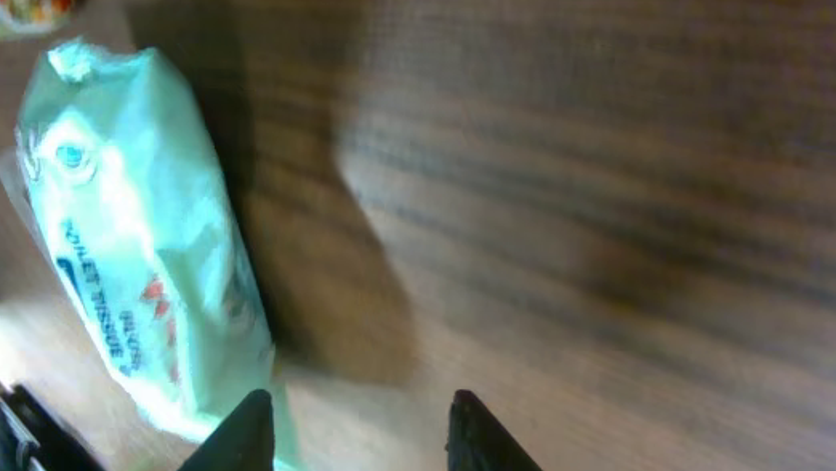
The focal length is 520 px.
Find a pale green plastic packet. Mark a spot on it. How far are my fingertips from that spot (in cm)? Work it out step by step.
Where the fingertips would meet: at (353, 418), depth ≈ 9.5 cm
Pale green plastic packet: at (136, 223), depth ≈ 12.3 cm
Forward = object depth − fingertip depth = 12.3 − 9.5 = 2.8 cm
Right of the fingertips ≈ -5.1 cm
Down from the fingertips ≈ -3.6 cm
Straight-line distance = √(forward² + right² + down²) = √(2.8² + (-5.1)² + (-3.6)²) = 6.8 cm
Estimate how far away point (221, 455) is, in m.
0.069
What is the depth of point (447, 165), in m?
0.098
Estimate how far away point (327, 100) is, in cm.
11.2
